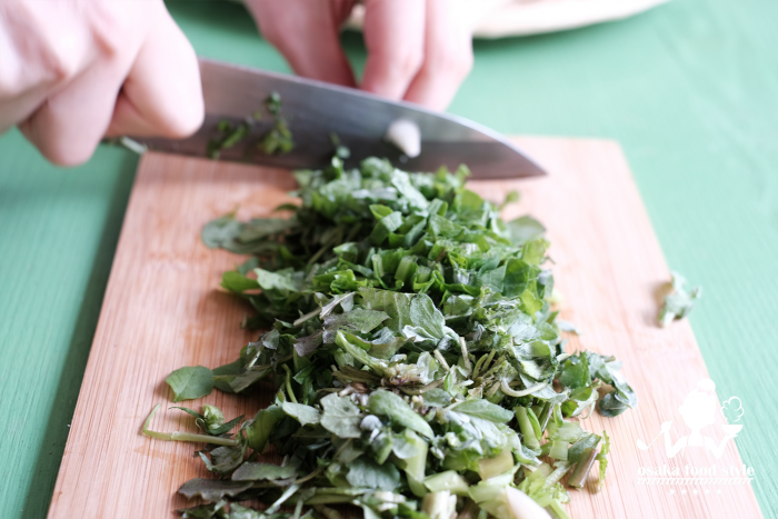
Query: Distance to the kitchen knife at (339, 121) exceeds distance to the herb stem at (183, 435) by how much (cm)? Answer in a sentence.
Result: The difference in camera distance, the kitchen knife at (339, 121) minus the herb stem at (183, 435), is 9.3 centimetres.
Query: Need depth of pixel (434, 438) from the camera. (in cm) Answer in a sentence.
Result: The depth of pixel (434, 438) is 28.8 centimetres.
Query: Which is closer: pixel (645, 443), pixel (765, 131)? Answer in a sentence.
Result: Between pixel (645, 443) and pixel (765, 131), the one that comes first in depth is pixel (645, 443).
Query: depth from camera for pixel (340, 323)
(in cm) Answer in a sentence.
Result: Along the camera's viewing axis, pixel (340, 323) is 31.1 centimetres out.
